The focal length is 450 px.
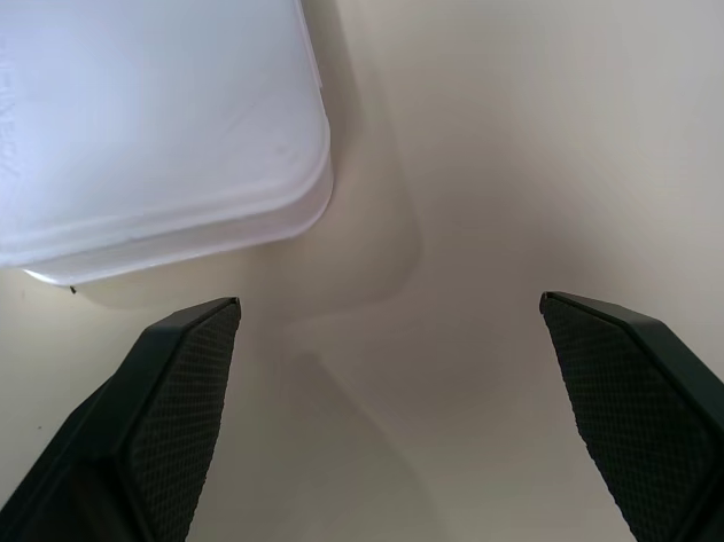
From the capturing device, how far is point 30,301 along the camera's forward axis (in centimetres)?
11.1

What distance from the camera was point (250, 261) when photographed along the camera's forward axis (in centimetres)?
11.5

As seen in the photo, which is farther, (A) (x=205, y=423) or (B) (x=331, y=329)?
(B) (x=331, y=329)

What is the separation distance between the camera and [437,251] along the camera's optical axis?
4.67 inches

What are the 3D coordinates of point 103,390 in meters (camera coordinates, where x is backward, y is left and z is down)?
(-0.061, 0.035, 0.016)

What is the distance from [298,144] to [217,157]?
0.018 meters

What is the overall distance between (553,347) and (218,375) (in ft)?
0.247

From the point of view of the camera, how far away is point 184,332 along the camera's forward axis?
73 millimetres

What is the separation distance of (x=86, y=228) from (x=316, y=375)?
0.195 feet

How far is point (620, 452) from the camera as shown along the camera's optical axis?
0.240 feet

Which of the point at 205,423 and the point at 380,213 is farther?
the point at 380,213

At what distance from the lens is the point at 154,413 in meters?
0.060

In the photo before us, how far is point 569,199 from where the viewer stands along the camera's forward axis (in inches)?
4.90

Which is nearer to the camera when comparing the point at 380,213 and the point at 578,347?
the point at 578,347

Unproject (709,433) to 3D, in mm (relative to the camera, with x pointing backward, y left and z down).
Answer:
(-57, -44, 21)

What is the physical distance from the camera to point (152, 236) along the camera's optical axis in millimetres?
94

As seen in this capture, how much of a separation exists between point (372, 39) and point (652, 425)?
121 millimetres
